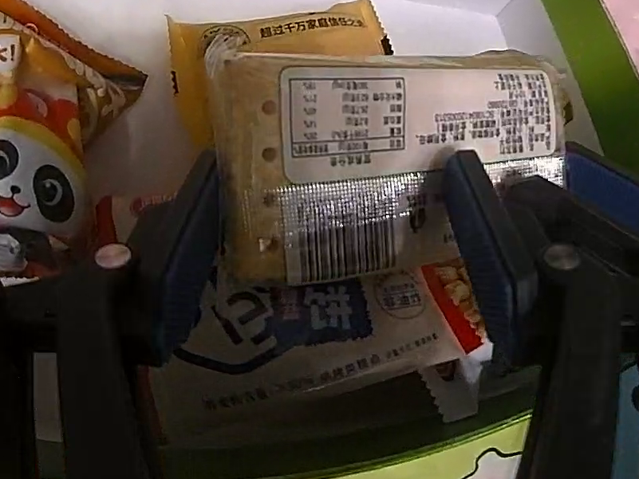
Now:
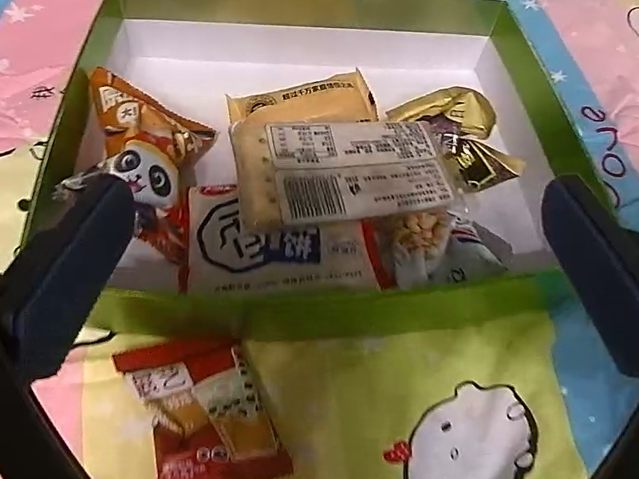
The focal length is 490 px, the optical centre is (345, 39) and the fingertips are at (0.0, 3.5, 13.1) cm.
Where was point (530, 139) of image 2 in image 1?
[586, 122]
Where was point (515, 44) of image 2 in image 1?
out of view
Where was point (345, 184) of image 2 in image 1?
[403, 211]
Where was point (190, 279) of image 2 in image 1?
[154, 387]
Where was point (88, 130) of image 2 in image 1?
out of view
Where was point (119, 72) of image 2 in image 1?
out of view
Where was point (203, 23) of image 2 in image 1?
out of view
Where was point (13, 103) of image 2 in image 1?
out of view
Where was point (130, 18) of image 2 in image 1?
out of view
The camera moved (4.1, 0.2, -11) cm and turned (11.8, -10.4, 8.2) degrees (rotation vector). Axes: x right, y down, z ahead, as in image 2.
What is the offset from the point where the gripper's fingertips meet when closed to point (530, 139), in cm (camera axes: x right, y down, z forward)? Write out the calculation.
In image 1: (586, 122)
Lens distortion: large, but it has little effect on this depth
Corrected for the turn = (586, 122) rotated by (-11.8, 10.4, -8.2) degrees = (747, 199)
Parallax in x = 747 - 530 = 217 px
Pixels from centre = 747 - 345 = 402 px
Depth = (focal length * move right - pixels from centre * move ahead) / parallax = (490 * 4.1 - 402 * (-11)) / 217 = (2009 - (-4422)) / 217 = 6431 / 217 = 29.6 cm
Right of the camera ~ 12.0 cm
Down from the camera ~ 6.4 cm
From the fingertips = (right, down, depth) - fingertips = (12.0, 6.4, 29.6) - (0.0, 3.5, 13.1) = (12.0, 2.9, 16.5) cm
If I closed now, would that point be between the fingertips? no
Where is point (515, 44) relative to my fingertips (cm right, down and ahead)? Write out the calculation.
In image 1: out of view, so can't triangulate
Depth ~ 31.2 cm
Right of the camera ~ 11.3 cm
Down from the camera ~ 0.3 cm
From the fingertips = (right, down, depth) - fingertips = (11.3, 0.3, 31.2) - (0.0, 3.5, 13.1) = (11.3, -3.2, 18.1) cm
If I closed now, would that point be between the fingertips? no
